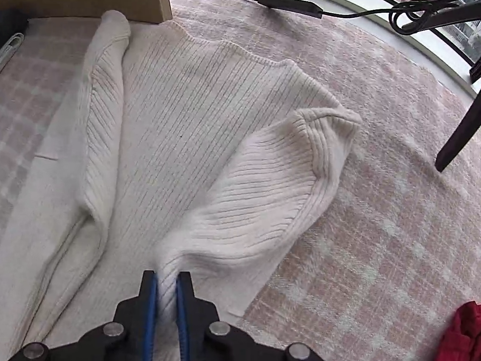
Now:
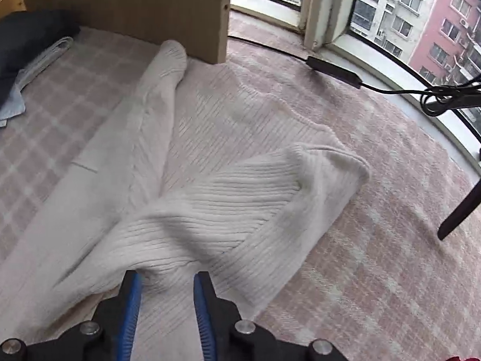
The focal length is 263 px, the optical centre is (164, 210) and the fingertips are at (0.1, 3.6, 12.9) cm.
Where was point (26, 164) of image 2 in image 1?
out of view
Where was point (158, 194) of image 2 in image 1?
[117, 168]
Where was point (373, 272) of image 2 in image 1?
[366, 214]
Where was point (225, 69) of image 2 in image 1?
[171, 26]
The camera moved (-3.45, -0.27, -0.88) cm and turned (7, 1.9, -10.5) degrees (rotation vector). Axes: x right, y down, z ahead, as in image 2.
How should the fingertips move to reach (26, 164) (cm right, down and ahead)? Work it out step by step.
Match in image 1: out of view, so can't triangulate
Estimated depth ≈ 27.0 cm
Right of the camera ≈ -15.9 cm
Down from the camera ≈ -5.4 cm
Offset = (right, down, depth) - fingertips = (-15.9, -5.4, 27.0) - (0.1, 3.6, 12.9) = (-16.0, -9.0, 14.1) cm
Would the fingertips close on that exact spot? no
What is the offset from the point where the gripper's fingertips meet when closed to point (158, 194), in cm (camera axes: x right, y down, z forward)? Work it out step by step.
Match in image 1: (117, 168)
Lens distortion: small
With the camera's turn undone = (117, 168) rotated by (-7, -1.9, 10.5) degrees = (114, 192)
Shift in x = 114 - 158 = -44 px
Pixels from centre = 114 - 164 = -50 px
Depth = (focal length * move right - pixels from centre * move ahead) / shift = (263 * (-3.45) - (-50) * (-0.88)) / (-44) = (-907.35 - 44) / (-44) = -951.35 / (-44) = 21.6 cm
Right of the camera = (x - centre x) * depth / focal length = (158 - 164) * 21.6 / 263 = -0.5 cm
Down from the camera = (y - centre y) * depth / focal length = (194 - 210) * 21.6 / 263 = -1.3 cm
Offset = (right, down, depth) - fingertips = (-0.5, -1.3, 21.6) - (0.1, 3.6, 12.9) = (-0.6, -4.9, 8.7) cm
Would the fingertips close on that exact spot? no
